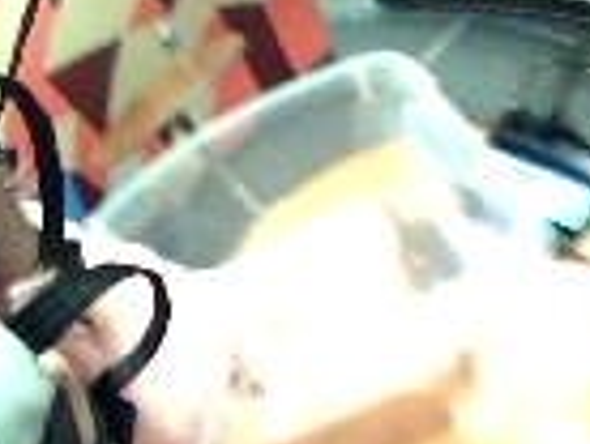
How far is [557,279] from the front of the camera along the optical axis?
281mm

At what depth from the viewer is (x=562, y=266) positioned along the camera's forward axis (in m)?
0.285

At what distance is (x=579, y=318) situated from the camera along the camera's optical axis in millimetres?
250

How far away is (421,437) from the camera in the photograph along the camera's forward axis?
27.6cm

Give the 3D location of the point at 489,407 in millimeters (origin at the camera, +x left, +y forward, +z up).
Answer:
(-168, 256, -174)

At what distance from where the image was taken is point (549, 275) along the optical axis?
0.947 ft

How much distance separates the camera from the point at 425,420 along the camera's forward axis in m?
0.283

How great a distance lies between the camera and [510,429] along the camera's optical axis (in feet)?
0.767

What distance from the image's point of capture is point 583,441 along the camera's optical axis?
0.188 metres

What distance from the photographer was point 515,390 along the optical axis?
0.823 feet

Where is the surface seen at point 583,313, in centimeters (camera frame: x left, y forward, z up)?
(-27.5, 24.9, -8.9)
